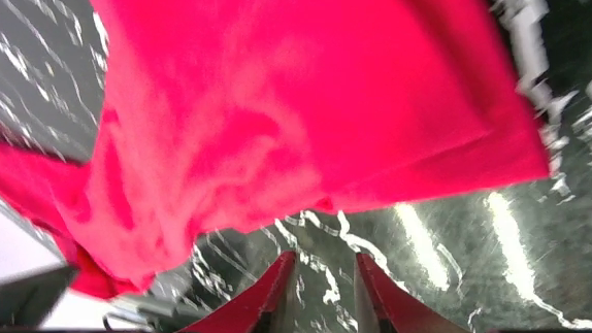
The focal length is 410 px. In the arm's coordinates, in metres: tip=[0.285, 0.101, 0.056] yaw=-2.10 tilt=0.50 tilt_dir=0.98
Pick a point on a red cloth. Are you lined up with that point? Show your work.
Red cloth: pixel (280, 86)
Where the gripper would land: (363, 201)
Error right in the image ≈ -0.035 m
Error up in the image ≈ 0.046 m
Image right, in the arm's axes = (cos(yaw), sin(yaw)) = (cos(-2.10), sin(-2.10)) = (-0.505, -0.863)
Image up, in the arm's axes = (-sin(yaw), cos(yaw)) = (0.863, -0.505)
Move = error right × image right + error up × image up = -0.035 × (-0.505, -0.863) + 0.046 × (0.863, -0.505) = (0.057, 0.007) m
Target = tip + move = (0.285, 0.101) + (0.057, 0.007) = (0.342, 0.108) m
Distance to move = √(0.057² + 0.007²) = 0.057 m
Lined up (within 0.02 m)? 0.057 ≥ 0.02, so no
